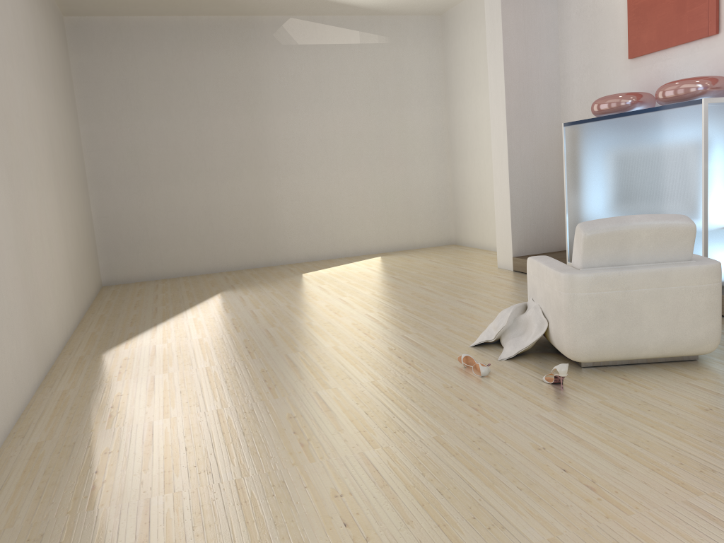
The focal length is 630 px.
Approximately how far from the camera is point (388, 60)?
376 inches

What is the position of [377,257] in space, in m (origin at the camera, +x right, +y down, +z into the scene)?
(0.24, -0.22, 9.45)

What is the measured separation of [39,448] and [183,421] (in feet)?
2.27

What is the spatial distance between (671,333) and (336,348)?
2.17 metres

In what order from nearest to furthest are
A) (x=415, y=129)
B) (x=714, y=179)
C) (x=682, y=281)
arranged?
(x=682, y=281)
(x=714, y=179)
(x=415, y=129)

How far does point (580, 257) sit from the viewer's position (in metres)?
3.58

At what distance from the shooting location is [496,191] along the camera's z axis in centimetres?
732

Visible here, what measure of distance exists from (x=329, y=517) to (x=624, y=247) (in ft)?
7.49

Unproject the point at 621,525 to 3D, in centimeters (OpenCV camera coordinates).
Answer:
(86, 84, 206)

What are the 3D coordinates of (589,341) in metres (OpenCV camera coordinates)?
(1.28, 0.39, 3.52)

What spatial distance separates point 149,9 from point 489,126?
4786mm

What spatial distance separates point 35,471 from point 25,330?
1.43m

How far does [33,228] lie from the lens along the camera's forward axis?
4.64 metres

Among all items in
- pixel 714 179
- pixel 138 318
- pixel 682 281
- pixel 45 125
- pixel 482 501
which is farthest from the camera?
pixel 138 318

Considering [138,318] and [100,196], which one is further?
[100,196]

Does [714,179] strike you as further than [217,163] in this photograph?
No

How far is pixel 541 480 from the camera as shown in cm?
240

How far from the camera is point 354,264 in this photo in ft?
29.1

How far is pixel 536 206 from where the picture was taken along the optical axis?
7.18 m

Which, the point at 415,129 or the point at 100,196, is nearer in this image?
the point at 100,196

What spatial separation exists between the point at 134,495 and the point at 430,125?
27.1 feet

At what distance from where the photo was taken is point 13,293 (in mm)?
3823

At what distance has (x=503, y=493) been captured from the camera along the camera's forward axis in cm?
232
